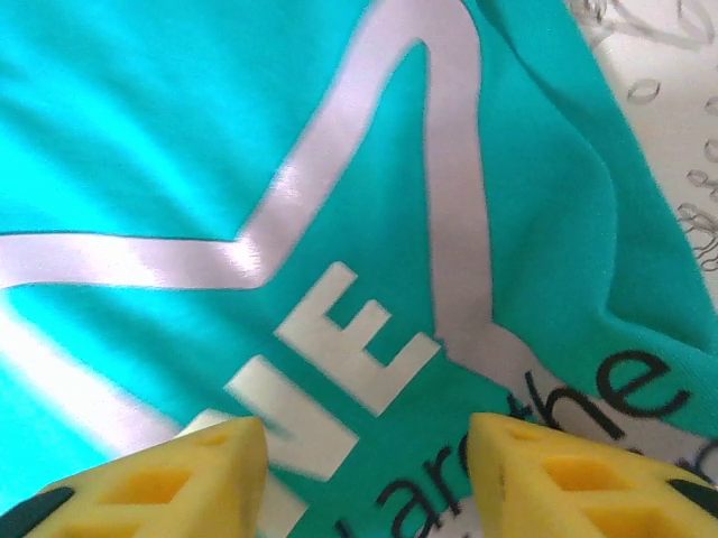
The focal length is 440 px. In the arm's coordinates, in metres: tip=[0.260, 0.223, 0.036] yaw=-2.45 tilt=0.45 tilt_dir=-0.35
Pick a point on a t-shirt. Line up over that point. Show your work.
T-shirt: pixel (357, 223)
Spot straight below the gripper: (381, 409)
Gap right in the picture: about -0.005 m
Gap up in the picture: about 0.046 m
Picture right, in the arm's axes = (cos(yaw), sin(yaw)) = (cos(-2.45), sin(-2.45)) = (-0.770, -0.638)
Picture up, in the arm's axes = (-sin(yaw), cos(yaw)) = (0.638, -0.770)
Move = gap right * picture right + gap up * picture up = -0.005 * (-0.770, -0.638) + 0.046 * (0.638, -0.770) = (0.033, -0.032) m
Target = tip + move = (0.260, 0.223) + (0.033, -0.032) = (0.293, 0.191) m
Distance to move = sqrt(0.033^2 + (-0.032)^2) = 0.046 m
Lined up to begin with (within 0.02 m)? 0.046 >= 0.02, so no
